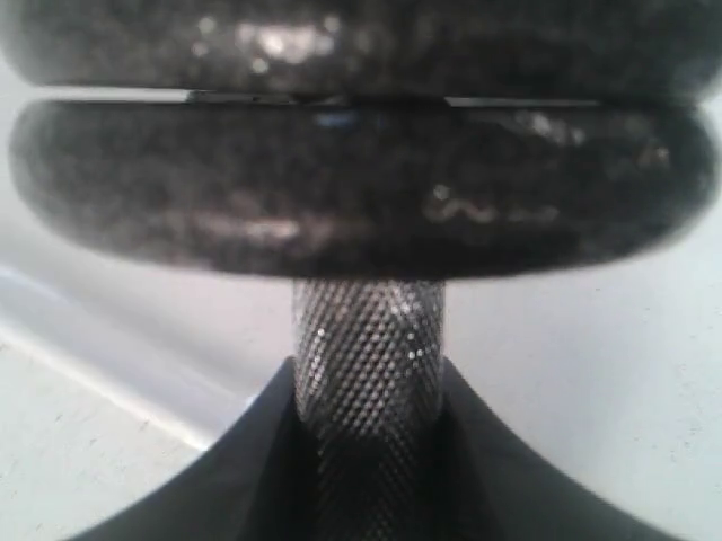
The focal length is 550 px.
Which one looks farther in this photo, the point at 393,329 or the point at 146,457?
the point at 146,457

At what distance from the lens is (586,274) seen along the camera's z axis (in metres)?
0.204

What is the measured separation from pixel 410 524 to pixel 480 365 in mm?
115

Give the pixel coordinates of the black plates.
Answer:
(361, 192)

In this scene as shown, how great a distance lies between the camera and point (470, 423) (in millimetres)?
83

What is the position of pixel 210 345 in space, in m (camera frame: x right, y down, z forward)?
(-0.052, 0.035, 0.193)

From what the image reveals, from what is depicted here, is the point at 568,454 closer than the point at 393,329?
No

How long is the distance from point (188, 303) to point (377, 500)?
130 millimetres

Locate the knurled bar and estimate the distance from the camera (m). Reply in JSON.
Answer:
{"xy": [366, 361], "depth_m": 0.081}

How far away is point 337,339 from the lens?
8.1 cm

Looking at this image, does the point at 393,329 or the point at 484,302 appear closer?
the point at 393,329

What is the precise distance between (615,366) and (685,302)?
0.119 ft

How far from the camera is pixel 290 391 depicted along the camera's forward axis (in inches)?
3.65

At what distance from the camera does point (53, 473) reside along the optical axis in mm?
182

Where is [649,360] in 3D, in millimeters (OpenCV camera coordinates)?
(102, 40, 197)

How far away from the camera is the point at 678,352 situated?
198 mm

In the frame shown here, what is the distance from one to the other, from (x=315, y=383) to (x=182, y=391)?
0.121 m

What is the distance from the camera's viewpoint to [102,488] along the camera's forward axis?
18.2cm

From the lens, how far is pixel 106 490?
182 mm
